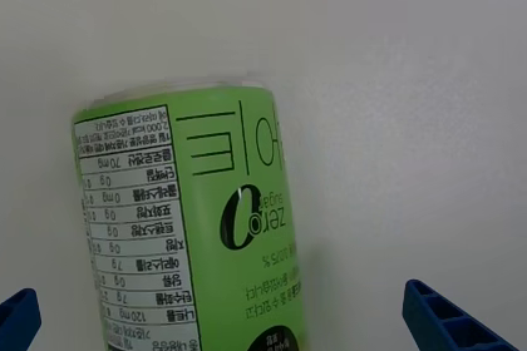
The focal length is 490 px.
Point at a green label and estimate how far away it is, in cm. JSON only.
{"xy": [190, 233], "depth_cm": 12.5}
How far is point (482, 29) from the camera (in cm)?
17.9
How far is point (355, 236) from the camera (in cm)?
18.2
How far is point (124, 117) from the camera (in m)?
0.127
